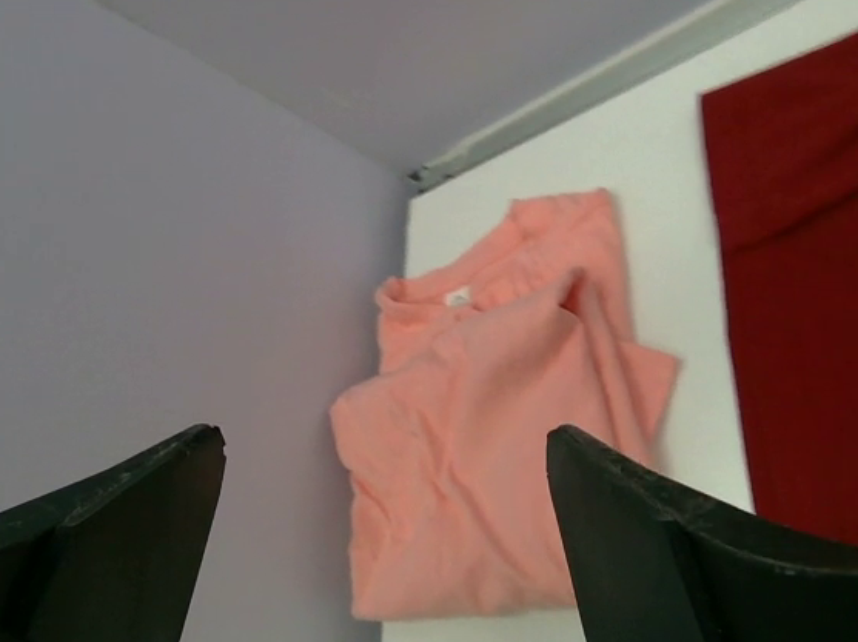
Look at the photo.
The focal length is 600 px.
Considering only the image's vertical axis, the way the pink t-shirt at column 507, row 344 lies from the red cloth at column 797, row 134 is down.
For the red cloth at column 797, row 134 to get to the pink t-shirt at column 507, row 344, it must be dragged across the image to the left.
